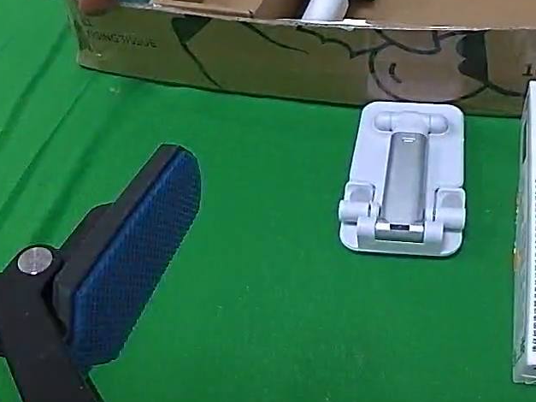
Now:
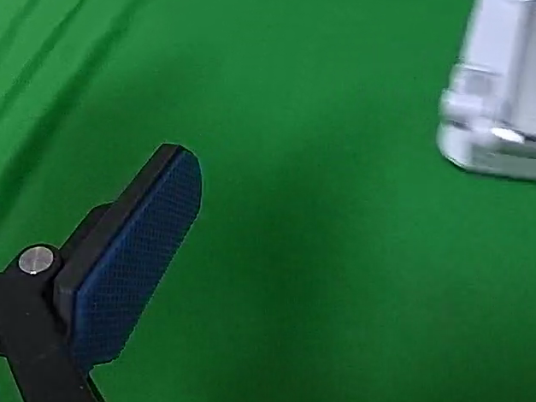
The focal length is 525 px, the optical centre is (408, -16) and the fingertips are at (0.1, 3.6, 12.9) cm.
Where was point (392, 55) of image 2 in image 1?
[300, 177]
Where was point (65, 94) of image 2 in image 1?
[47, 220]
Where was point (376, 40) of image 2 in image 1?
[287, 167]
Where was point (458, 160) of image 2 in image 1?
[351, 246]
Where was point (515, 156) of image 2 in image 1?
[389, 240]
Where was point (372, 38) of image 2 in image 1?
[284, 166]
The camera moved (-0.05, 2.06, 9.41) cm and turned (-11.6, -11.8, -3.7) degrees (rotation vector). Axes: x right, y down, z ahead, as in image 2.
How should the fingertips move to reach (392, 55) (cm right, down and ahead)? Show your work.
In image 1: (300, 177)
Lens distortion: too large to triangulate
Depth by eye ≈ 23.1 cm
Right of the camera = (x - centre x) * depth / focal length = (392 - 408) * 23.1 / 525 = -0.7 cm
Down from the camera = (y - centre y) * depth / focal length = (55 - (-16)) * 23.1 / 525 = 3.1 cm
From the fingertips = (right, down, depth) - fingertips = (-0.7, 3.1, 23.1) - (0.1, 3.6, 12.9) = (-0.8, -0.5, 10.2) cm
Between the fingers? no
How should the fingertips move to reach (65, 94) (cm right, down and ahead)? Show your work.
In image 1: (47, 220)
Lens distortion: too large to triangulate
Depth by eye ≈ 22.8 cm
Right of the camera ≈ -18.0 cm
Down from the camera ≈ 5.8 cm
From the fingertips = (right, down, depth) - fingertips = (-18.0, 5.8, 22.8) - (0.1, 3.6, 12.9) = (-18.1, 2.2, 9.9) cm
Between the fingers? no
